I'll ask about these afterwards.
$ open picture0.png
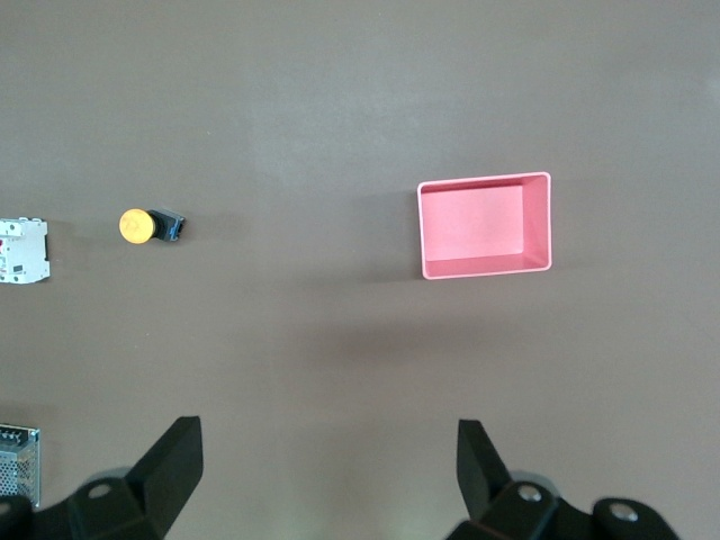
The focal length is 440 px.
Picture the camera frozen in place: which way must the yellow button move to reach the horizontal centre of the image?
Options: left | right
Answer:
right
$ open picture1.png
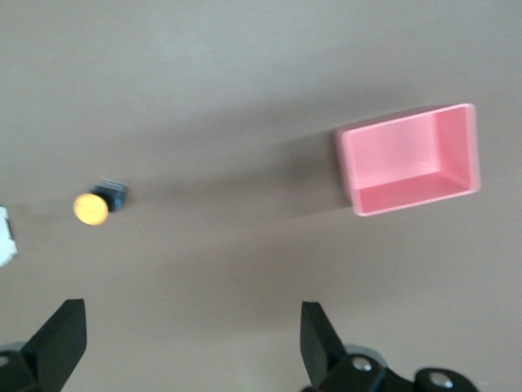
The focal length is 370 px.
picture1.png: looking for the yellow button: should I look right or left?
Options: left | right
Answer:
left
